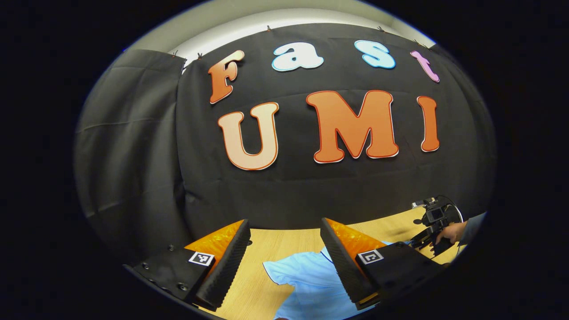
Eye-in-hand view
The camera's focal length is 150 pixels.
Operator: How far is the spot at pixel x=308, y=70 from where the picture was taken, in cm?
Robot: 49.4 centimeters
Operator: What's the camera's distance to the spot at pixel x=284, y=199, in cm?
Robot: 65.7 centimeters
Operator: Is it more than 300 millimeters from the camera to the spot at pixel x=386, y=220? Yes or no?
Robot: yes
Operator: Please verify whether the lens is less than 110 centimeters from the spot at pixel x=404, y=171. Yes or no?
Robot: yes
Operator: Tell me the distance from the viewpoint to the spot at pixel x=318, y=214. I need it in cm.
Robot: 64.3 centimeters
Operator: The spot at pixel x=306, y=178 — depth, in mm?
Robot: 608 millimeters
